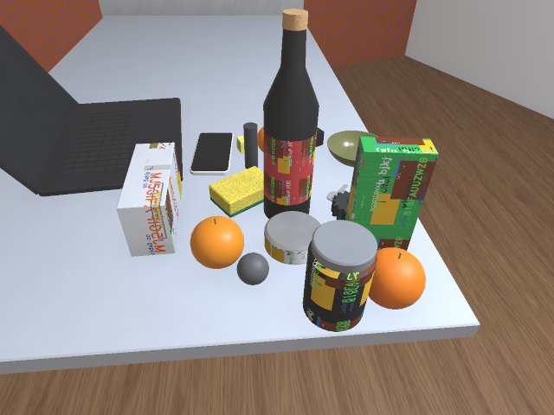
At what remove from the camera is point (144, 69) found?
112.9 cm

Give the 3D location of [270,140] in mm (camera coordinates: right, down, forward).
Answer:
(-9, -92, 529)

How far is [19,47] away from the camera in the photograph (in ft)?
2.648

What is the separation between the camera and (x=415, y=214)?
524mm

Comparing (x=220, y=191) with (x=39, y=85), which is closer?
(x=220, y=191)

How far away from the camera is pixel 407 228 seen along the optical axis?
0.540 meters

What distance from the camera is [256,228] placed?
604 mm

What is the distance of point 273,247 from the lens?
535 mm

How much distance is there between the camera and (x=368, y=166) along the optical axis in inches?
18.79

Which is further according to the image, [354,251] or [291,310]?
[291,310]

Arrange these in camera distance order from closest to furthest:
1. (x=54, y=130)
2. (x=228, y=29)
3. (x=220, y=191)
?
1. (x=220, y=191)
2. (x=54, y=130)
3. (x=228, y=29)

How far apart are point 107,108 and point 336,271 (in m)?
0.739

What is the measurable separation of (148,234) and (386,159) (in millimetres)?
330

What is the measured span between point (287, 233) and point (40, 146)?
50.0 centimetres

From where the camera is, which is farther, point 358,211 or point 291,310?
point 358,211

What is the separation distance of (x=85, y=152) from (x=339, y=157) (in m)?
0.488

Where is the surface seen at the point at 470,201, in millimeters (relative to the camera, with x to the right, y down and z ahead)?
(1061, -36, 2112)

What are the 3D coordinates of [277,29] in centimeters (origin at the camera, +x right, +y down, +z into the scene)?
(0.2, -68.5, 148.4)

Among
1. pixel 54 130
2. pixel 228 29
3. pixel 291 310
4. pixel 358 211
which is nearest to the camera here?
pixel 291 310

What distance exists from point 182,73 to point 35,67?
38.2 cm

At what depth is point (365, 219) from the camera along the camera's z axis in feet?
1.744

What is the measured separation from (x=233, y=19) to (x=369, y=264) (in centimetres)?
148.3

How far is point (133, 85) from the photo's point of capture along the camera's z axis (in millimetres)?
1037
